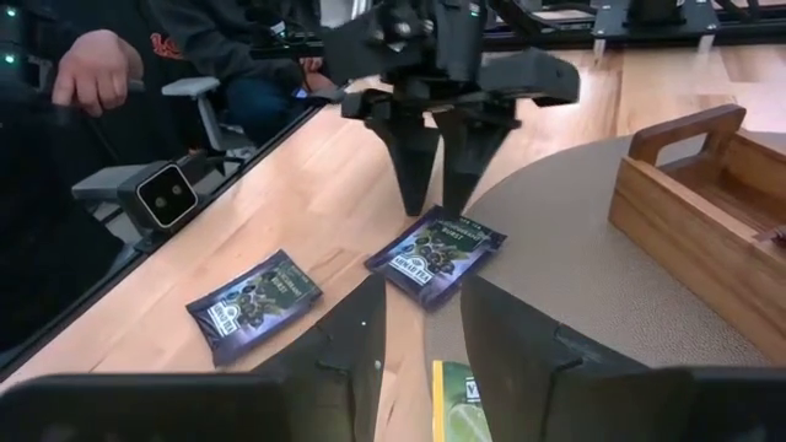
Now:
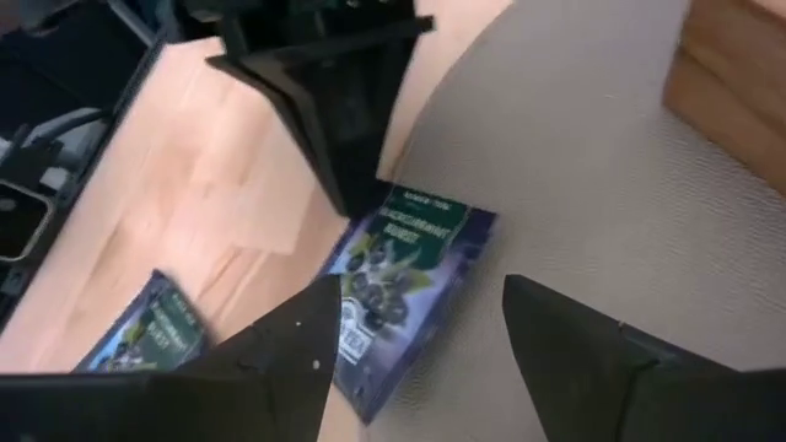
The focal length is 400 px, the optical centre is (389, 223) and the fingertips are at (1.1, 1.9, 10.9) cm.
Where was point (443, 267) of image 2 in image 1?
[475, 253]
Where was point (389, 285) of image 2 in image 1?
[444, 255]
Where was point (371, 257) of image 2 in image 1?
[433, 240]
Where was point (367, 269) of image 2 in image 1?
[431, 245]
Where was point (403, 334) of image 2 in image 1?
[450, 277]
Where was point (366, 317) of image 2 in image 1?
[429, 266]
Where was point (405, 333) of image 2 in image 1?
[451, 277]
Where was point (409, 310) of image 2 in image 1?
[454, 267]
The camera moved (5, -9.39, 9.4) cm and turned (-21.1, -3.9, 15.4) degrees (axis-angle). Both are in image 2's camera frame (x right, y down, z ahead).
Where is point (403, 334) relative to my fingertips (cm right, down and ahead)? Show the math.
In image 1: (450, 277)
Lens distortion: small
Corrected for the turn = (450, 277) rotated by (21.1, 3.9, -15.4) degrees = (472, 106)
Shift in y = 106 - 334 = -228 px
Pixels from centre = 106 - 223 = -117 px
Depth = (focal length × move down - pixels from centre × move ahead) / shift = (400 × (-9.39) - (-117) × 9.4) / (-228) = (-3756 - (-1099.8)) / (-228) = -2656.2 / (-228) = 11.6 cm
Right of the camera = (x - centre x) × depth / focal length = (403 - 389) × 11.6 / 400 = 0.4 cm
Down from the camera = (y - centre y) × depth / focal length = (334 - 223) × 11.6 / 400 = 3.2 cm
From the fingertips = (right, down, depth) - fingertips = (0.4, 3.2, 11.6) - (1.1, 1.9, 10.9) = (-0.7, 1.3, 0.7) cm
Is that point where the fingertips would close? maybe
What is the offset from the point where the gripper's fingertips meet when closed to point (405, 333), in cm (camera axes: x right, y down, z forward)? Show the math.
In image 1: (451, 277)
Lens distortion: small
Corrected for the turn = (451, 277) rotated by (21.1, 3.9, -15.4) degrees = (474, 106)
Shift in y = 106 - 333 = -227 px
Pixels from centre = 106 - 223 = -117 px
Depth = (focal length × move down - pixels from centre × move ahead) / shift = (400 × (-9.39) - (-117) × 9.4) / (-227) = (-3756 - (-1099.8)) / (-227) = -2656.2 / (-227) = 11.7 cm
Right of the camera = (x - centre x) × depth / focal length = (405 - 389) × 11.7 / 400 = 0.5 cm
Down from the camera = (y - centre y) × depth / focal length = (333 - 223) × 11.7 / 400 = 3.2 cm
From the fingertips = (right, down, depth) - fingertips = (0.5, 3.2, 11.7) - (1.1, 1.9, 10.9) = (-0.6, 1.3, 0.8) cm
Is that point where the fingertips would close? maybe
